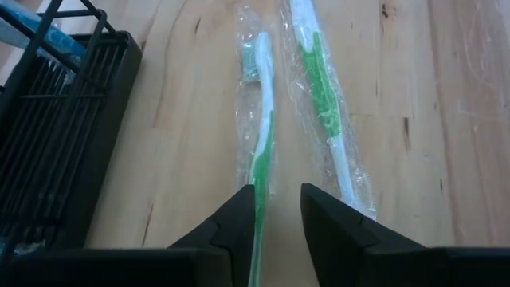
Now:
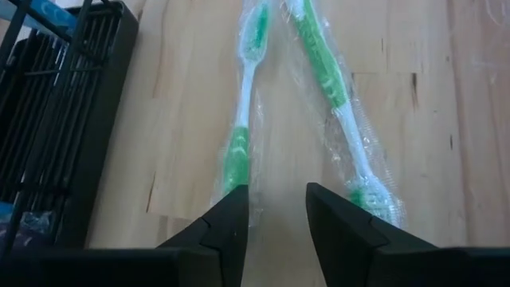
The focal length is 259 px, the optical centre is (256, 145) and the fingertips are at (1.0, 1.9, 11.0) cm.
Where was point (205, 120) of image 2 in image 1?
[207, 151]
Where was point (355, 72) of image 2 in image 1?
[352, 113]
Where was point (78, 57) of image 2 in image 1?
[83, 84]
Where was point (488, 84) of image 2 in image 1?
[472, 132]
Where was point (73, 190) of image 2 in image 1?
[69, 214]
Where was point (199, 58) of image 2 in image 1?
[202, 90]
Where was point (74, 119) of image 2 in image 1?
[72, 146]
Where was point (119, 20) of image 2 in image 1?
[125, 50]
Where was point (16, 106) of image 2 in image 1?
[9, 129]
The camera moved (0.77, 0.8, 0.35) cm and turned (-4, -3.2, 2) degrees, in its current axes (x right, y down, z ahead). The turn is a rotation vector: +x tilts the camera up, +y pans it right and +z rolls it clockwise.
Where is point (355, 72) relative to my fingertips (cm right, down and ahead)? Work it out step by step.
Match in image 1: (352, 113)
Lens distortion: small
With the camera's turn undone = (352, 113) rotated by (4, 3.2, -2) degrees = (369, 90)
Shift in y = 90 - 72 = 18 px
Pixels from centre = 90 - 145 = -55 px
Depth = (focal length * move down - pixels from centre * move ahead) / shift = (259 * 0.8 - (-55) * 0.35) / 18 = (207.2 - (-19.25)) / 18 = 226.45 / 18 = 12.6 cm
Right of the camera = (x - centre x) * depth / focal length = (355 - 256) * 12.6 / 259 = 4.8 cm
Down from the camera = (y - centre y) * depth / focal length = (72 - 145) * 12.6 / 259 = -3.6 cm
Offset = (right, down, depth) - fingertips = (4.8, -3.6, 12.6) - (1.0, 1.9, 11.0) = (3.8, -5.5, 1.6) cm
Between the fingers? no
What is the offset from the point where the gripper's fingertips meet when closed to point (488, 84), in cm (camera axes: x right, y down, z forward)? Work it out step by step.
Match in image 1: (472, 132)
Lens distortion: small
With the camera's turn undone = (472, 132) rotated by (4, 3.2, -2) degrees = (499, 104)
Shift in y = 104 - 84 = 20 px
Pixels from centre = 104 - 145 = -41 px
Depth = (focal length * move down - pixels from centre * move ahead) / shift = (259 * 0.8 - (-41) * 0.35) / 20 = (207.2 - (-14.35)) / 20 = 221.55 / 20 = 11.1 cm
Right of the camera: about 10.1 cm
Down from the camera: about -2.7 cm
Offset = (right, down, depth) - fingertips = (10.1, -2.7, 11.1) - (1.0, 1.9, 11.0) = (9.1, -4.6, 0.1) cm
Between the fingers? no
